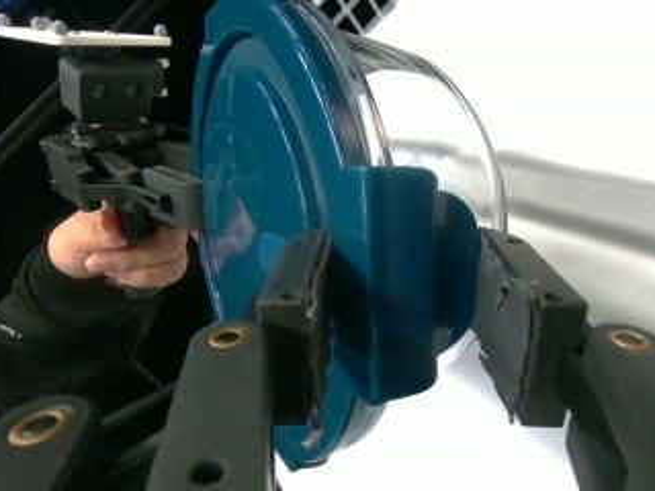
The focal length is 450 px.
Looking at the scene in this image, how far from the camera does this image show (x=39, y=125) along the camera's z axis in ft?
3.419

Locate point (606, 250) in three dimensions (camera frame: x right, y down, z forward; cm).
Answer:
(21.4, 0.4, 32.6)

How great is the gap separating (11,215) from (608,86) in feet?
4.017

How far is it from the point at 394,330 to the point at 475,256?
26 mm

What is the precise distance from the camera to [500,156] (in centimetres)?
46.9

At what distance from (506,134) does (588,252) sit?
20.3 cm

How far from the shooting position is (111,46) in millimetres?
258

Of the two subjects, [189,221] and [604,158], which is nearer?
[189,221]

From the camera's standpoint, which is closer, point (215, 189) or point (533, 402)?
point (533, 402)

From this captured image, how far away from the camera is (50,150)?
253mm

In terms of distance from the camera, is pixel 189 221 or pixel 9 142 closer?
pixel 189 221

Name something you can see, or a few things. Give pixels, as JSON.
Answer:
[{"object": "lid", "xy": [263, 154]}]

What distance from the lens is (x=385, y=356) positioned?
3.45 inches

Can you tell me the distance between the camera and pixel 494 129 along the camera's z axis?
1.670 ft

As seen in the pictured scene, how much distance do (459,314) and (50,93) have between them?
1.199 metres

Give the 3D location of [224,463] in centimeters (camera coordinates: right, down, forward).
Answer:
(-1.1, 2.2, 4.6)

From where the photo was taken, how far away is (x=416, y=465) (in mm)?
337

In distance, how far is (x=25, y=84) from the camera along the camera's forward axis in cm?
104.9
